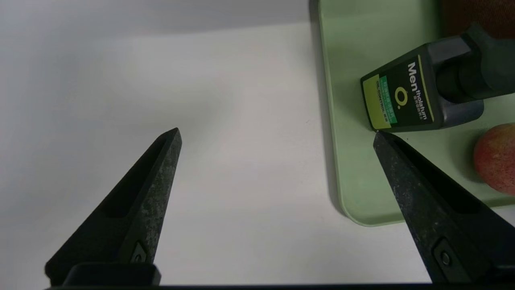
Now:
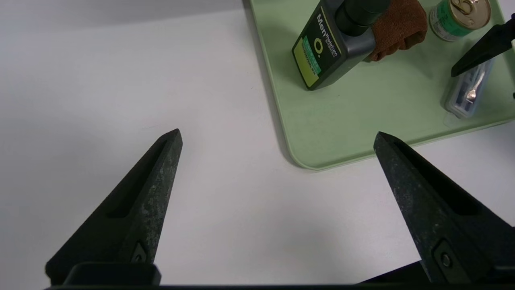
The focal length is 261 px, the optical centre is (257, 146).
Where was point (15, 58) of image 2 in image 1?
[59, 65]
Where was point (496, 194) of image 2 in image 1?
out of view
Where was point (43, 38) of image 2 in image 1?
[87, 45]
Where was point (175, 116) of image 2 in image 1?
[219, 145]
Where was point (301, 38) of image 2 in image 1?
[377, 75]
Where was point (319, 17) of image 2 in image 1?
[412, 66]
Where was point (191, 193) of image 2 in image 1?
[227, 231]
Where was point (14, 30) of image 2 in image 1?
[60, 34]
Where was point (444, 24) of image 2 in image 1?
out of view
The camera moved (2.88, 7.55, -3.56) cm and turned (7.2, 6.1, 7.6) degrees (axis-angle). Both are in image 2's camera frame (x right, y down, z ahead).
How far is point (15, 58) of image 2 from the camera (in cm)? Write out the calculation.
Match in image 1: (59, 65)
Lens distortion: small
Corrected for the turn = (59, 65) rotated by (-7.2, -6.1, -7.6) degrees = (10, 124)
Disparity in y = 124 - 58 = 66 px
Pixels from centre = 124 - 146 = -22 px
Depth = (focal length * move down - pixels from centre * move ahead) / disparity = (261 * 7.55 - (-22) * (-3.56)) / 66 = (1970.55 - 78.32) / 66 = 1892.23 / 66 = 28.7 cm
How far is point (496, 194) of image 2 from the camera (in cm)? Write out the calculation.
Match in image 1: out of view, so can't triangulate
Estimated depth ≈ 35.6 cm
